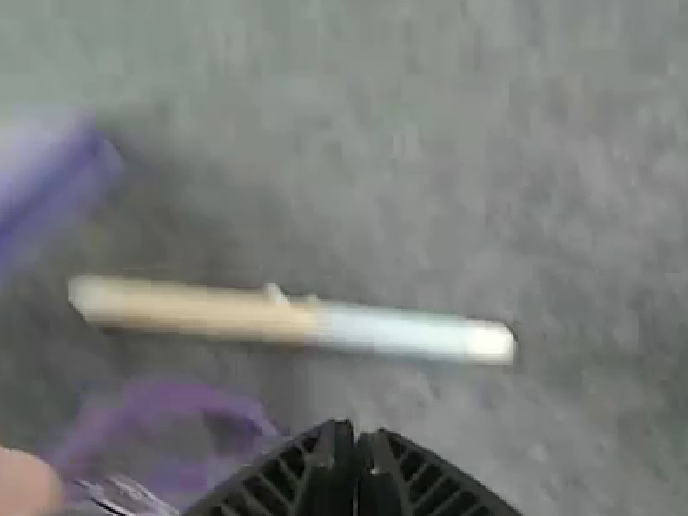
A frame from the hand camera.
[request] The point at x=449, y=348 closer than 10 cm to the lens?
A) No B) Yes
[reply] A
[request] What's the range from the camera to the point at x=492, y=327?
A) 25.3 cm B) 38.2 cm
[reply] A
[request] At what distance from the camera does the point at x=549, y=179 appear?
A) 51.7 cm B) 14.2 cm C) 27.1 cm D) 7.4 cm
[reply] C
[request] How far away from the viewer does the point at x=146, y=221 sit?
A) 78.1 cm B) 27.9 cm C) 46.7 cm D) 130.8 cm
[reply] B
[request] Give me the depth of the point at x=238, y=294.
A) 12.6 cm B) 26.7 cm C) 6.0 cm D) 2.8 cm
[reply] B
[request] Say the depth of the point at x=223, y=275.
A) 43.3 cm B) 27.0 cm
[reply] B
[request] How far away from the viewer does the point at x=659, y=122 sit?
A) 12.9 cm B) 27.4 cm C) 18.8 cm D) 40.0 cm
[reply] B
